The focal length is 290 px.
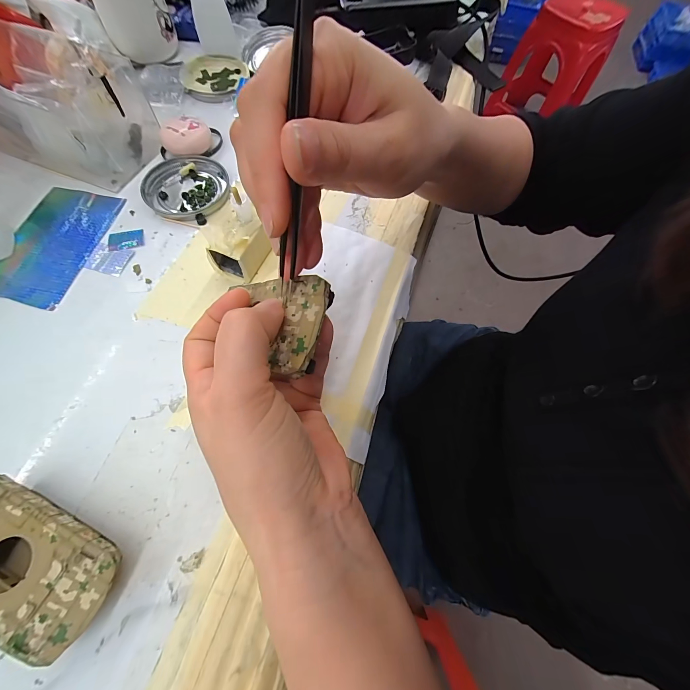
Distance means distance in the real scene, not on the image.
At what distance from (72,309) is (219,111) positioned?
0.926 ft

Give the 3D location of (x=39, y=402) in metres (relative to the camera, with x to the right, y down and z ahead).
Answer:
(-0.214, 0.040, 0.203)

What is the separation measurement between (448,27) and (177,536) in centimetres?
62.0

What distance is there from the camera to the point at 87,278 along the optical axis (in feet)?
0.807

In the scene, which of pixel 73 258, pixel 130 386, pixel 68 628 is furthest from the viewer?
pixel 73 258

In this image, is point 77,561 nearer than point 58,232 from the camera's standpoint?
Yes

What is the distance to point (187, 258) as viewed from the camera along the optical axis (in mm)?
256

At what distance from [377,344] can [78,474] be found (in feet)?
0.722

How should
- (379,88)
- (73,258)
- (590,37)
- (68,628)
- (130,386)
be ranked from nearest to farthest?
(379,88), (68,628), (130,386), (73,258), (590,37)

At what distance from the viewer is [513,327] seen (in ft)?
3.676

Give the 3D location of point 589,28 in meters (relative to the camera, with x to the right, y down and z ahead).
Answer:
(0.973, -1.256, 1.155)

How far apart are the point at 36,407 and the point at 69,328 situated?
6.1cm

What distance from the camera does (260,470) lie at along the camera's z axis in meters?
0.104

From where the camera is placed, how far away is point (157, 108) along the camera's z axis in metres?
0.323

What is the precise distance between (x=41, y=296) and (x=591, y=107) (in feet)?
1.547

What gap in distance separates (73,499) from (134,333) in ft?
0.378

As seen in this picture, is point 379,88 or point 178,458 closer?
point 379,88

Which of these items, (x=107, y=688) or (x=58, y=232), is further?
(x=58, y=232)

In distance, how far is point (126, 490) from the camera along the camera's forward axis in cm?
18.6

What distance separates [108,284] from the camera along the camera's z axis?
0.244 m

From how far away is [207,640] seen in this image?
15.5 cm

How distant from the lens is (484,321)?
1.136 meters

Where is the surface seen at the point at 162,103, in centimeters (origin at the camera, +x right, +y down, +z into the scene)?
(-20.7, -27.3, 32.9)
